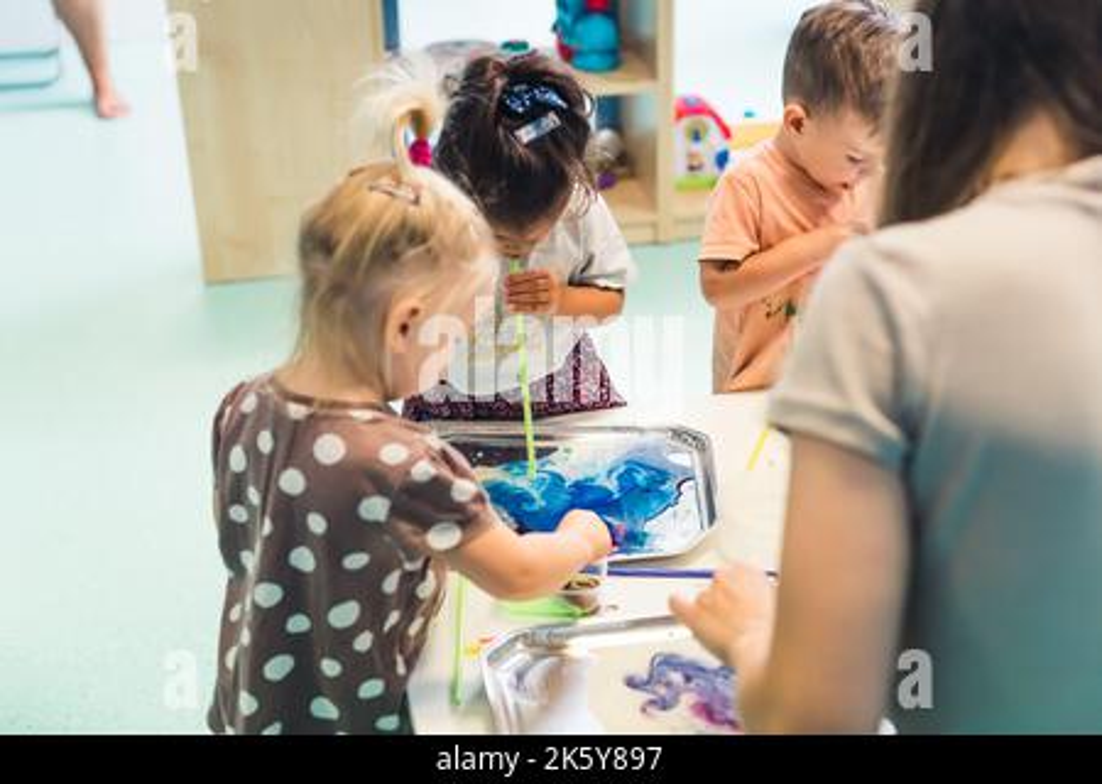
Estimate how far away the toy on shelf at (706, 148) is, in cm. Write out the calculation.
Opposite edges: (699, 96), (699, 189)
Physical span ≈ 21.9 cm
Span in pixels = 189 − 96 = 93 px
Focal length ≈ 1280 px
Depth = focal length × physical span ÷ span in pixels = 1280 × 21.9 ÷ 93 = 301.4 cm
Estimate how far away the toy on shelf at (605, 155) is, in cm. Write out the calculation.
Opposite edges: (597, 129), (613, 186)
Physical span ≈ 14.3 cm
Span in pixels = √((613 − 597)² + (186 − 129)²) = 59 px
Depth = focal length × physical span ÷ span in pixels = 1280 × 14.3 ÷ 59 = 310.2 cm
